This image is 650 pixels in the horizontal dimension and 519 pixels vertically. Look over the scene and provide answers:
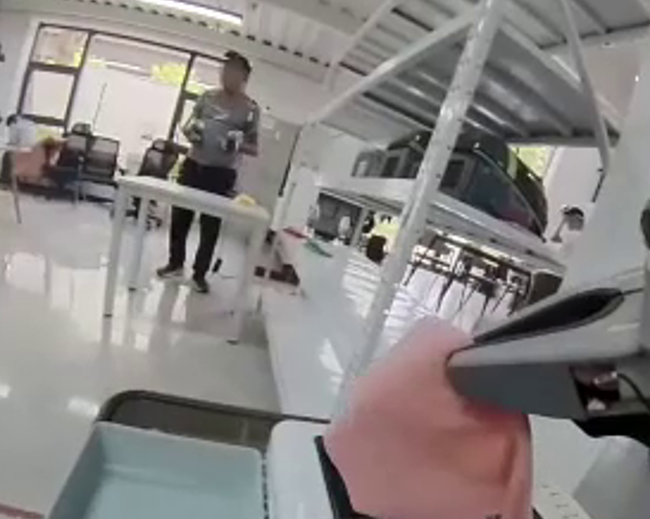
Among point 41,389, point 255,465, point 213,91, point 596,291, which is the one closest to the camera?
point 596,291

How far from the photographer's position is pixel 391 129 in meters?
1.90

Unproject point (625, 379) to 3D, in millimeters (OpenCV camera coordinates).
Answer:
(107, 38, 98)

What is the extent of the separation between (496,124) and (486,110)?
122 millimetres

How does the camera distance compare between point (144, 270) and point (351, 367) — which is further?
point (144, 270)

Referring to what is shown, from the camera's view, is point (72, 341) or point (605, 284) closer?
point (605, 284)

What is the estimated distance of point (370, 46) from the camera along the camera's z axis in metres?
1.97

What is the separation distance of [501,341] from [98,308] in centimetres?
225.4

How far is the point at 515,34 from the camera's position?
2.345 ft

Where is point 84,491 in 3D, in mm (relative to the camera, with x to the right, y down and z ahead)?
(-201, 177, 223)

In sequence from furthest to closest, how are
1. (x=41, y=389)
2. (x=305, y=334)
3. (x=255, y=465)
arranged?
(x=305, y=334) > (x=41, y=389) > (x=255, y=465)

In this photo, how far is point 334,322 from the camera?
1032 millimetres

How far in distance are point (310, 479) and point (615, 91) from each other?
503.5 cm

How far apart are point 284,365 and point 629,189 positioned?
1457mm

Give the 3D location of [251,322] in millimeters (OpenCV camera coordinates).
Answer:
(-497, 412, 2358)

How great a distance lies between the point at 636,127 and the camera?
0.71 meters

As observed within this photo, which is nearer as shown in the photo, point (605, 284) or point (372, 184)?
point (605, 284)

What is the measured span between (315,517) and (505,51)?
1011 mm

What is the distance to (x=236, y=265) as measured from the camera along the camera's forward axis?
3439 millimetres

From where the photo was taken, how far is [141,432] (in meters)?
0.29

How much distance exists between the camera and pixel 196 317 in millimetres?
2188

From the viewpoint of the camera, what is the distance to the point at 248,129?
2.55m

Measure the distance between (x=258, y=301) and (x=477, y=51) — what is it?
2.31m
